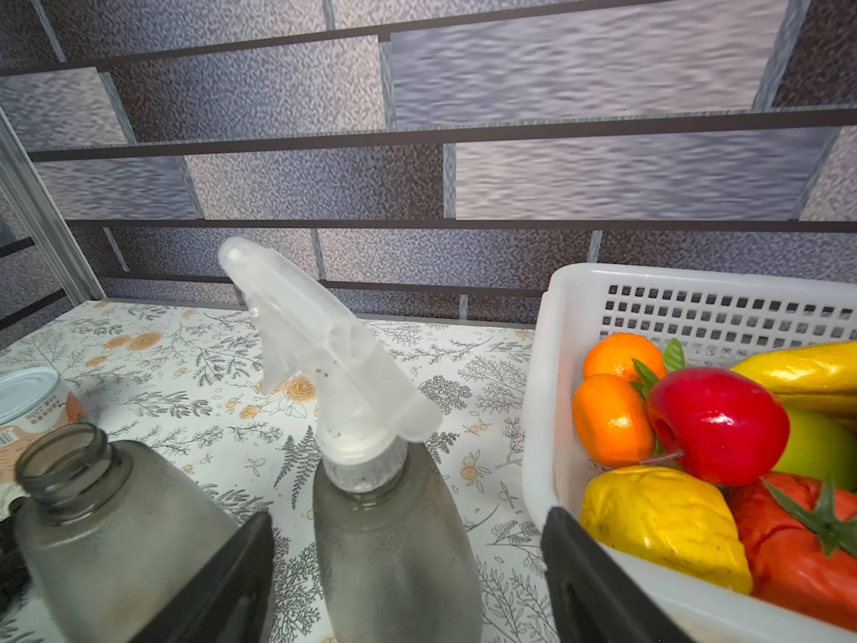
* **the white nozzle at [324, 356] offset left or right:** Left by 2.5 cm
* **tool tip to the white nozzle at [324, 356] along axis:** 2.8 cm
